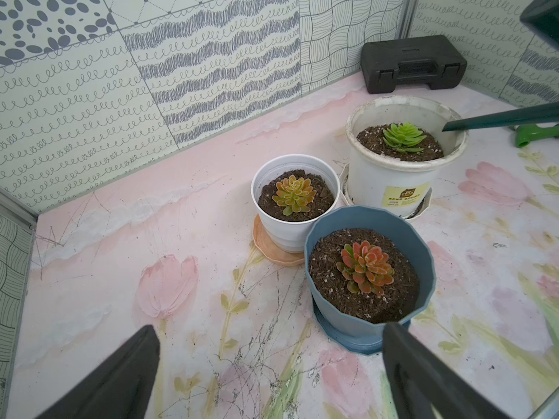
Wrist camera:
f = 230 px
- please estimate depth for point x=494, y=269
I need it in m.
- 0.370 metres
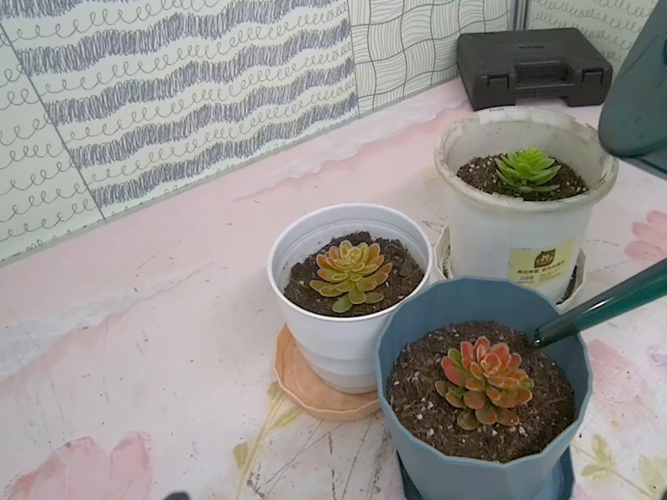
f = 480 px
- please estimate depth for point x=665, y=443
I need it in m.
- 0.352 metres
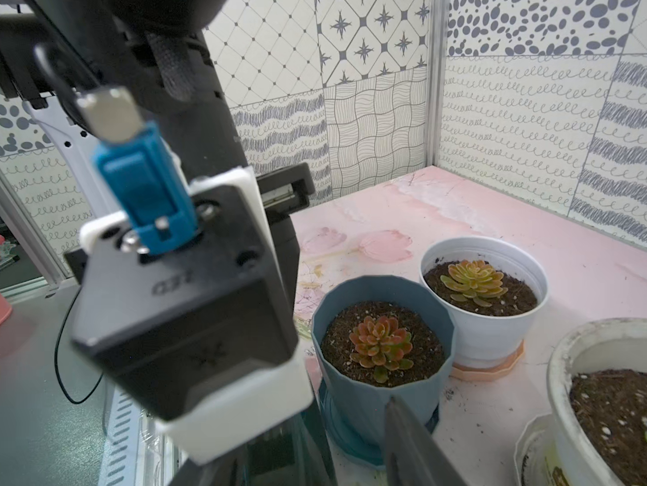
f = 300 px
- please estimate depth for point x=515, y=406
I need it in m.
- 0.346 metres
